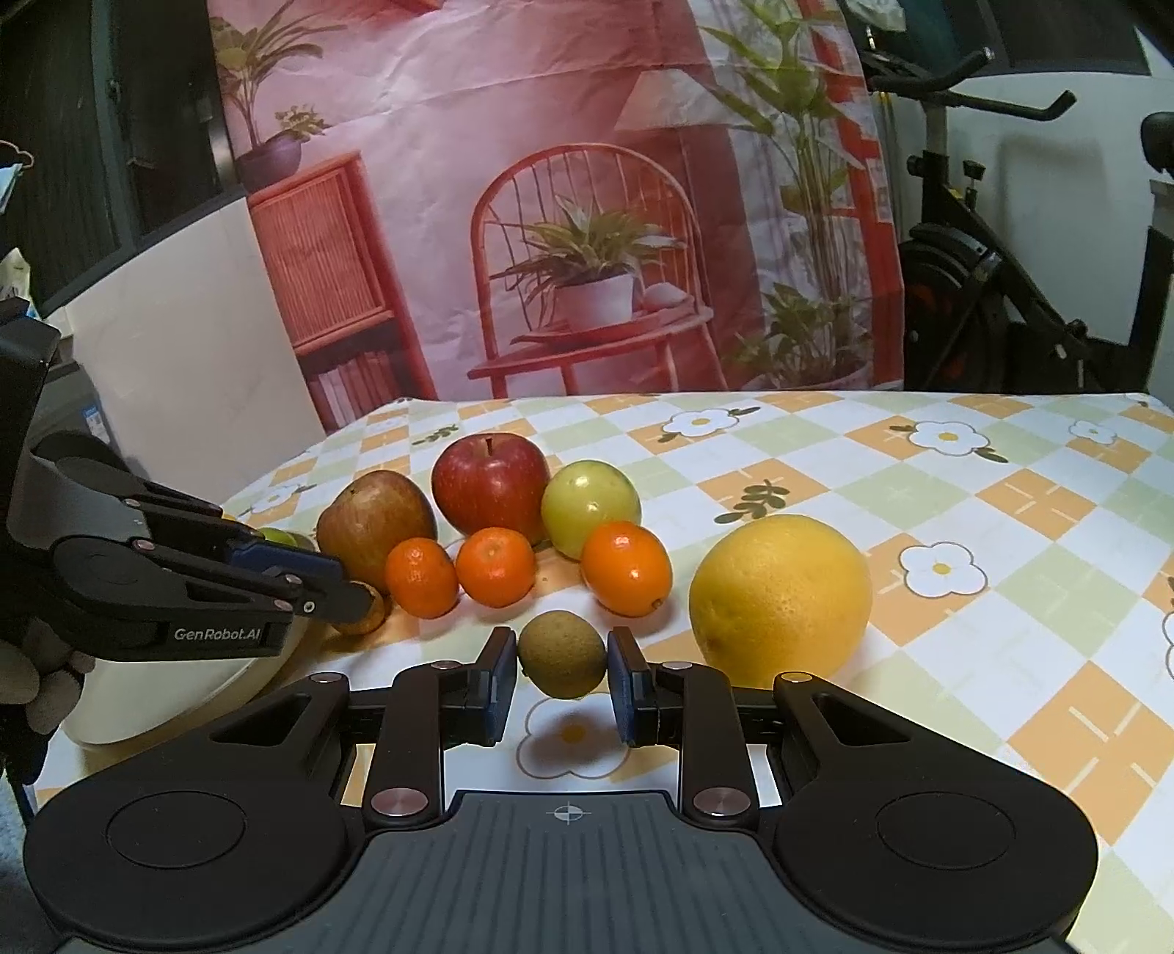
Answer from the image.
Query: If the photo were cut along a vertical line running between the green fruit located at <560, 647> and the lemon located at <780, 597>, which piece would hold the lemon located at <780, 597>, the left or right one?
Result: Right
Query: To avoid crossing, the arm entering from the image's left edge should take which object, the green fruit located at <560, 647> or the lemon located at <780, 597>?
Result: The green fruit
